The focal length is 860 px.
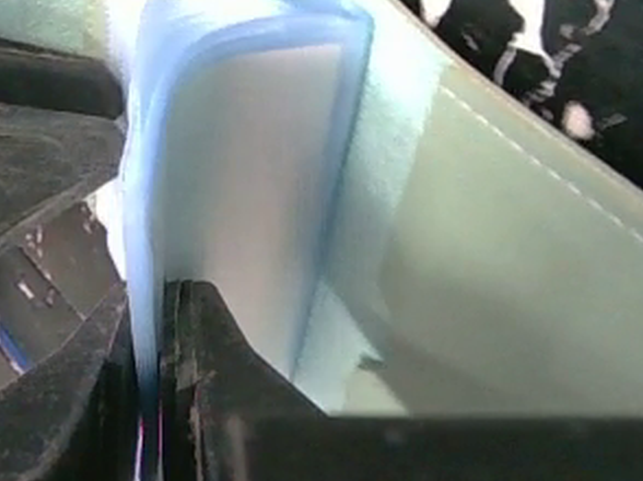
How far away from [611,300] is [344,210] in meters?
0.048

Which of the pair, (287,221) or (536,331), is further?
(287,221)

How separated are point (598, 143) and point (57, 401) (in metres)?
0.073

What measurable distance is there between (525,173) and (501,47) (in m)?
0.018

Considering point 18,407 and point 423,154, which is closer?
point 18,407

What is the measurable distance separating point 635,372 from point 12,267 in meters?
0.269

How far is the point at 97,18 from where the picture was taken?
19.3 centimetres

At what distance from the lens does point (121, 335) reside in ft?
0.380

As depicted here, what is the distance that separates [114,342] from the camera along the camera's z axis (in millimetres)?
111

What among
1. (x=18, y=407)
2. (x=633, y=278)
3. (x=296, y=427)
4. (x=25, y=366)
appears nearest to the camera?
(x=296, y=427)

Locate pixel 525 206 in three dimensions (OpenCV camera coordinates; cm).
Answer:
(2.6, -0.5, 11.6)

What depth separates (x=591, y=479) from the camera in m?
0.035

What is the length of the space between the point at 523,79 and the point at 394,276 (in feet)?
0.130

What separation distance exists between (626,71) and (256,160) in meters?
0.054

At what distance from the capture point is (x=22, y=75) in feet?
0.568

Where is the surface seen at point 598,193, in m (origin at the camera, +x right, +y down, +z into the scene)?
(0.033, -0.006, 0.109)

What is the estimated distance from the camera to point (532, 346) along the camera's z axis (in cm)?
12.5

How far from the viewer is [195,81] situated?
0.123m

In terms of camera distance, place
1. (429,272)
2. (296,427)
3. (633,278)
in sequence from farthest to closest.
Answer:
(429,272) > (633,278) > (296,427)

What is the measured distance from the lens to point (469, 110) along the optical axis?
0.118 metres

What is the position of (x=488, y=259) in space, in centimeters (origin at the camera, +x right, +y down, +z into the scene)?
(2.3, 0.2, 12.5)

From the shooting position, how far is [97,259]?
0.820ft

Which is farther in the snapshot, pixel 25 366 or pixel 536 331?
pixel 25 366
